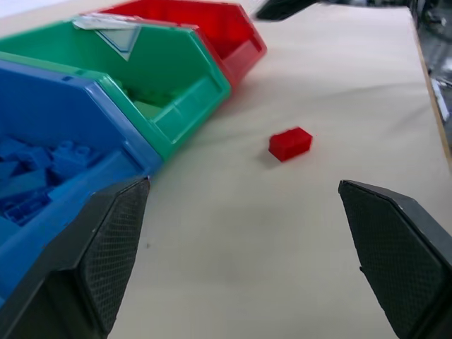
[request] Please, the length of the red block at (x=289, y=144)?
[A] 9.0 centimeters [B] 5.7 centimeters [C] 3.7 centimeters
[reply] [C] 3.7 centimeters
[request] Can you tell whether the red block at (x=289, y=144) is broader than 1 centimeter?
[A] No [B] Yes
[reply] [B] Yes
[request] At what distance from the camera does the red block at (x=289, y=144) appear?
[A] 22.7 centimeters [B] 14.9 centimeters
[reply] [A] 22.7 centimeters
